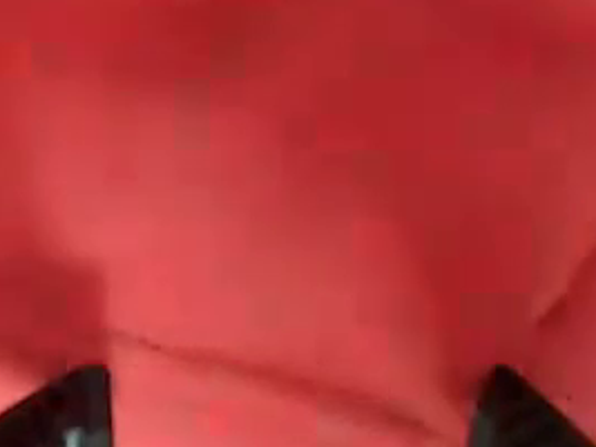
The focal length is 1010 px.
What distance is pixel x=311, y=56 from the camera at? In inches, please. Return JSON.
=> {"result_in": 5.2}
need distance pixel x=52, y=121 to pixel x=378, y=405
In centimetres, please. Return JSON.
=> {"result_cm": 6.0}
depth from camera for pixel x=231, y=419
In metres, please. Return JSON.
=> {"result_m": 0.143}
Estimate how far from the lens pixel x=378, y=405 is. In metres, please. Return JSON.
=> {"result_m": 0.145}
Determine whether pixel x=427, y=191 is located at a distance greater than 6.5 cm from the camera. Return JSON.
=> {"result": true}
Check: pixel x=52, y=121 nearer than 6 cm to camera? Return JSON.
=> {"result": false}
